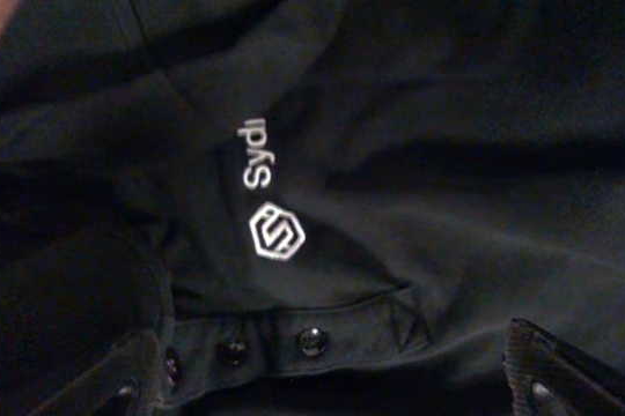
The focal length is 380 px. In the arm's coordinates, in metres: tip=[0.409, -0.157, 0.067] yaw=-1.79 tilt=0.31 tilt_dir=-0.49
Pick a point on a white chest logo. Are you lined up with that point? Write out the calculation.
White chest logo: pixel (273, 231)
Spot straight below the gripper: (320, 261)
Error right in the picture ≈ -0.020 m
Error up in the picture ≈ 0.013 m
Picture right, in the arm's axes = (cos(yaw), sin(yaw)) = (cos(-1.79), sin(-1.79)) = (-0.217, -0.976)
Picture up, in the arm's axes = (-sin(yaw), cos(yaw)) = (0.976, -0.217)
Move = error right × picture right + error up × picture up = -0.020 × (-0.217, -0.976) + 0.013 × (0.976, -0.217) = (0.017, 0.017) m
Goal = tip + move = (0.409, -0.157) + (0.017, 0.017) = (0.426, -0.140) m
Length of the move = √(0.017² + 0.017²) = 0.024 m
Lined up (within 0.02 m)? 0.024 ≥ 0.02, so no
